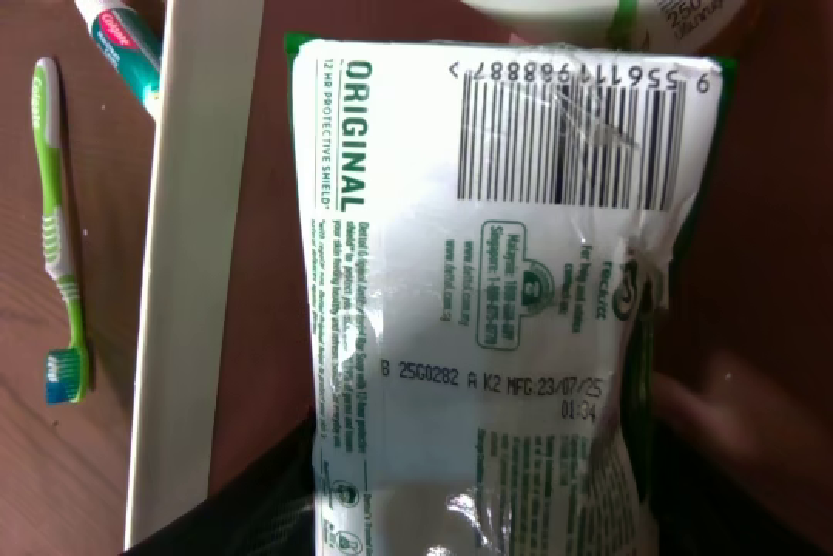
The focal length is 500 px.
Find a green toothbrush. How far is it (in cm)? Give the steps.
Location: (67, 385)
Edge pixels: (50, 59), (69, 401)
Apparent size = √((69 - 50)² + (401 - 59)²) = 343 px
Physical size ≈ 18.2 cm
Distance from the camera = focal length · physical size / apparent size = 500 · 18.2 / 343 = 26.5 cm
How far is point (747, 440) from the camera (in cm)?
11.9
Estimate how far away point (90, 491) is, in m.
0.288
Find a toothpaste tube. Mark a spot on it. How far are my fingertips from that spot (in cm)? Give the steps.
Where the fingertips would meet: pixel (488, 459), depth ≈ 9.5 cm
Toothpaste tube: pixel (128, 44), depth ≈ 20.0 cm
Forward = object depth - fingertip depth = 20.0 - 9.5 = 10.5 cm
Right of the fingertips ≈ -14.5 cm
Down from the fingertips ≈ -12.8 cm
Total distance = √(forward² + right² + down²) = √(10.5² + (-14.5)² + (-12.8)²) = 22.0 cm
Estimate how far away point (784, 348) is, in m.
0.114
